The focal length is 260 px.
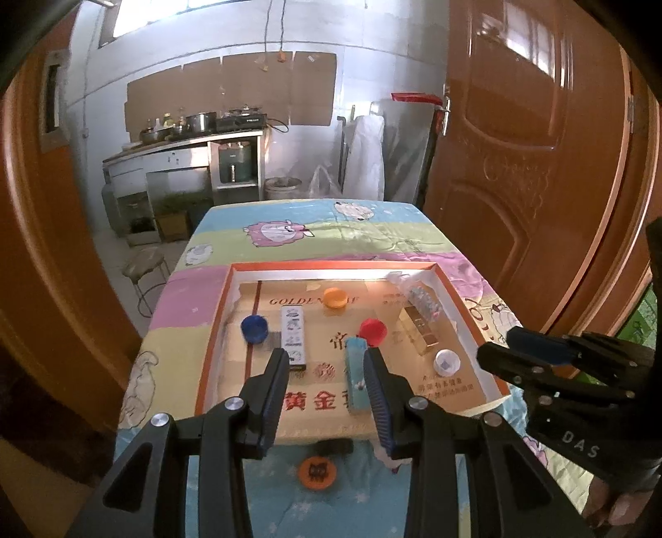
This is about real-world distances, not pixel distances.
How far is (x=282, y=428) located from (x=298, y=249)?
29.5 cm

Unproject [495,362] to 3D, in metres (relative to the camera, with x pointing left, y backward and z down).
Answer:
(-0.102, -0.126, 0.044)

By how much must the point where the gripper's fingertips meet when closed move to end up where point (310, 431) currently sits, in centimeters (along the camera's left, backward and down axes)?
(1.5, -6.8, 9.0)

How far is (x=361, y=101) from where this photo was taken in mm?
1630

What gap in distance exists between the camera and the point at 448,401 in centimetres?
22.2

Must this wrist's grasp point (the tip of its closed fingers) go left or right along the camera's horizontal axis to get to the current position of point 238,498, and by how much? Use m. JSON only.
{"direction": "left", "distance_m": 0.021}

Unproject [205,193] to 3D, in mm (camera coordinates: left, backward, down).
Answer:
(887, -1589, -689)

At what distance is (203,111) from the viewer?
1450mm

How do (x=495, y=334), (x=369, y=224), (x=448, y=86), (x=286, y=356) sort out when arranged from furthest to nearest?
(x=448, y=86)
(x=369, y=224)
(x=495, y=334)
(x=286, y=356)

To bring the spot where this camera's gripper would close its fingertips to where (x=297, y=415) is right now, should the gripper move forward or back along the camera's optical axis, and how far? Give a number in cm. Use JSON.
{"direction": "forward", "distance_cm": 7.9}

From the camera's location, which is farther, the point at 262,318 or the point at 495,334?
the point at 495,334

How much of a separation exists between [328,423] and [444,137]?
111.7 cm

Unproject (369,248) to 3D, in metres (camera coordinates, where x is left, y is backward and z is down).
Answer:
(-0.072, -0.439, -0.072)

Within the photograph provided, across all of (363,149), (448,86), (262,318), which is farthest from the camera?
(363,149)

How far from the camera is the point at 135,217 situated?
1.479m

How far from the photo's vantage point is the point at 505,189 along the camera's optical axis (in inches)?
22.74

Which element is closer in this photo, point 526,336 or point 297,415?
point 526,336

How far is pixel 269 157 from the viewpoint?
1801 mm

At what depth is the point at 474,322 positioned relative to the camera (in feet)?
0.881

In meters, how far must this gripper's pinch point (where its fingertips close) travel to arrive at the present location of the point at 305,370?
0.126

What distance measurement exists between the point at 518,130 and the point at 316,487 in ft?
2.856

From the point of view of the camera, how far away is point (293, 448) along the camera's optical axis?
7.29 inches

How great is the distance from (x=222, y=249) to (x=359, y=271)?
0.786 ft

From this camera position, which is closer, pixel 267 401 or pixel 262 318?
pixel 267 401

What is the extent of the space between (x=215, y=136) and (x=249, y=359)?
1511 millimetres

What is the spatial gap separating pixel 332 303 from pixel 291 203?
0.367m

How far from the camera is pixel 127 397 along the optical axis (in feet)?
0.618
